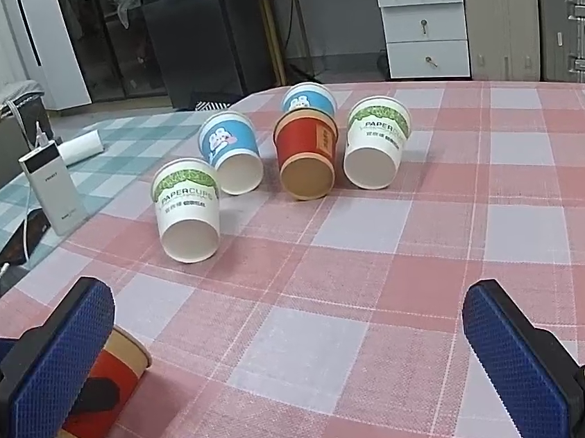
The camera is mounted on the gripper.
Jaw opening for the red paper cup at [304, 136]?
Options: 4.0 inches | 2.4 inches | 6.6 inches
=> 2.4 inches
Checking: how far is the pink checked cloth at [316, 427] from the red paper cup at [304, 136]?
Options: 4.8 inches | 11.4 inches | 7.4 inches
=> 11.4 inches
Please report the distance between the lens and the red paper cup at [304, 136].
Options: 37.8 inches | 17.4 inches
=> 17.4 inches
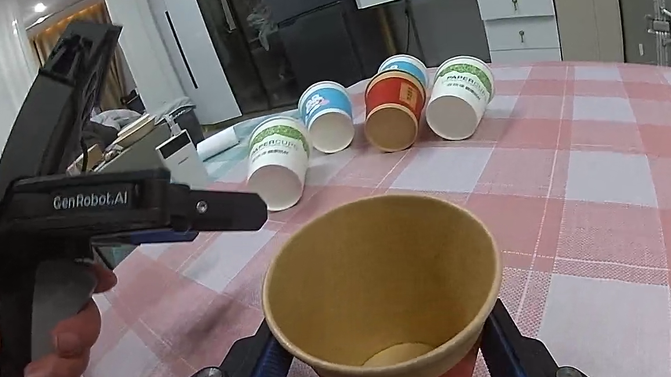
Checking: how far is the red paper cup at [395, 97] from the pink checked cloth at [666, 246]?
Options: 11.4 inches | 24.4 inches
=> 11.4 inches
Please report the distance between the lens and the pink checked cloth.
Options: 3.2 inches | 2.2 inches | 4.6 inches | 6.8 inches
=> 6.8 inches
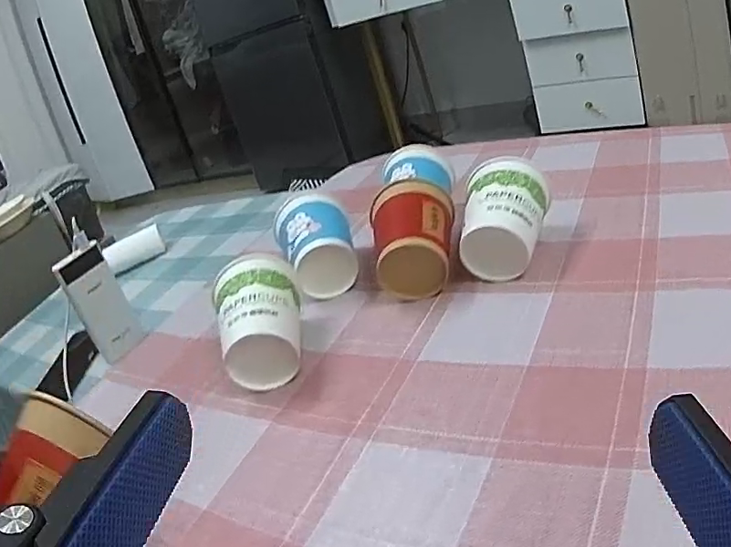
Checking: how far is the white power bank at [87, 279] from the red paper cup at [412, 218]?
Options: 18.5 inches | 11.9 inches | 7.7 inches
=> 18.5 inches
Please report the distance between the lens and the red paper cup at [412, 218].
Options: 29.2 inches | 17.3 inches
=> 17.3 inches
